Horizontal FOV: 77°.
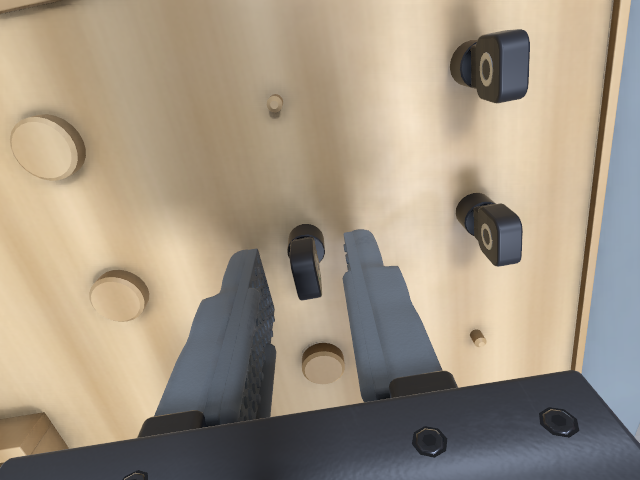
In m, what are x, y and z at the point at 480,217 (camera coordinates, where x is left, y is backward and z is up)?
(-0.063, -0.158, 0.009)

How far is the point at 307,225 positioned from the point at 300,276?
0.034 m

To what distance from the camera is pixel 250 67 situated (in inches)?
5.92

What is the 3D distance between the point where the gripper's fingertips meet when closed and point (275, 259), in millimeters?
36

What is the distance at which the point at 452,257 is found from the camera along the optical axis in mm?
188

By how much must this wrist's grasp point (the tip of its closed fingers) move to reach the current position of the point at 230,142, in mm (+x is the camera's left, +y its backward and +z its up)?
(31, -9, 51)

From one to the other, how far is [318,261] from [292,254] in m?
0.022

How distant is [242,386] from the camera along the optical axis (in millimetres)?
90

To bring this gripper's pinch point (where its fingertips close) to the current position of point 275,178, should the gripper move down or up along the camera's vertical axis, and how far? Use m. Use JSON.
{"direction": "up", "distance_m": 0.038}

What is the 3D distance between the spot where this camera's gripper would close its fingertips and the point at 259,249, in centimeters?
3.9

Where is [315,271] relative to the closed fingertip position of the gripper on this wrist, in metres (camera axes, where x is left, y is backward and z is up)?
(-0.003, 0.005, 0.001)

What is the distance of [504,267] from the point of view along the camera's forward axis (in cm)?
19.2

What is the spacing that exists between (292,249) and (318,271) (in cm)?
1.3

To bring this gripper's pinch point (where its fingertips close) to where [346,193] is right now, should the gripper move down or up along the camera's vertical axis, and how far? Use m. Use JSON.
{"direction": "up", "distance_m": 0.032}

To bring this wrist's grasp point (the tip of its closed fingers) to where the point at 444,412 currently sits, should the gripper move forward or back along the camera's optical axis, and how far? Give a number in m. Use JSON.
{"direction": "back", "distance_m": 0.093}

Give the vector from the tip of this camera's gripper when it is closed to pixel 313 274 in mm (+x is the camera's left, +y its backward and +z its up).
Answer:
(-2, 5, 0)

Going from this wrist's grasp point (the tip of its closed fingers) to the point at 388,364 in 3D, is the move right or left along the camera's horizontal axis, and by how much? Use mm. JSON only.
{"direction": "right", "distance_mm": 19}

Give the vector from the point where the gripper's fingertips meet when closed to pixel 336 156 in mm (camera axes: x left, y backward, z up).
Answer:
(-11, -13, 46)

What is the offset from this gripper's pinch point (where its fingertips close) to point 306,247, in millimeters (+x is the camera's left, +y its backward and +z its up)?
(0, 1, 9)

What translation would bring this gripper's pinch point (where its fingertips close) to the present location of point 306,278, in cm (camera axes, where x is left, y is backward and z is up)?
(0.0, 0.4, -0.2)
